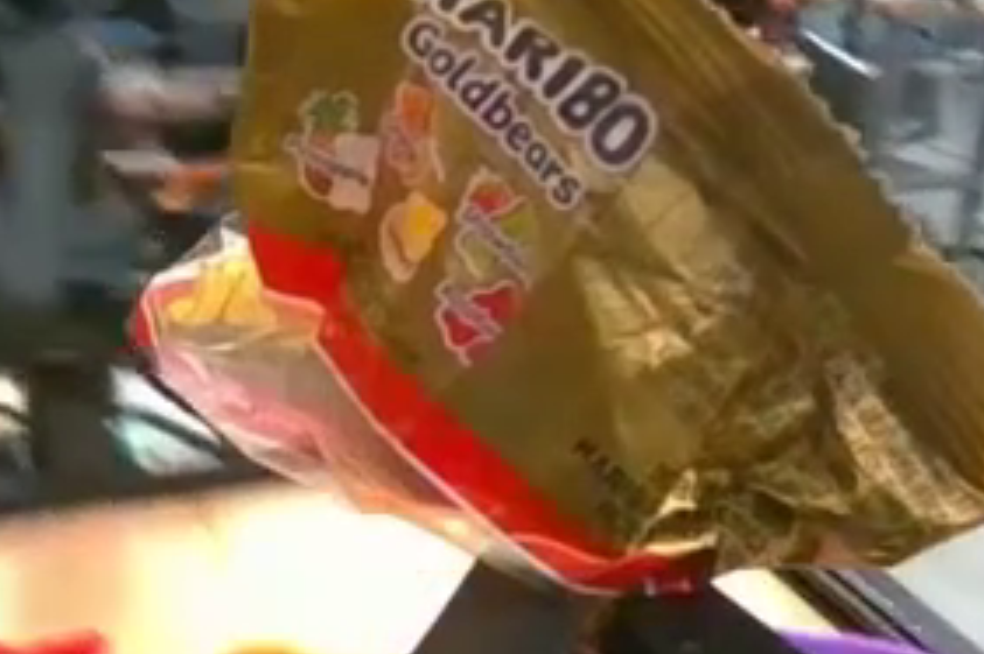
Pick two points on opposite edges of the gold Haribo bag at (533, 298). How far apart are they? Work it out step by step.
Physical size ≈ 5.2 cm
Endpoints: (333, 485), (784, 66)
Apparent size = √((784 − 333)² + (485 − 66)²) = 616 px
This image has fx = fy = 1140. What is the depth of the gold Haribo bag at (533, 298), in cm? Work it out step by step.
Depth = focal length × physical size ÷ apparent size = 1140 × 5.2 ÷ 616 = 9.6 cm
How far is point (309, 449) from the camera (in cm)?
10.3
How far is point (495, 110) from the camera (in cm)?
9.1
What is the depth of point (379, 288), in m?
0.097
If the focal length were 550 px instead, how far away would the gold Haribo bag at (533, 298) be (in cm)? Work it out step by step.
Depth = focal length × physical size ÷ apparent size = 550 × 5.2 ÷ 616 = 4.6 cm
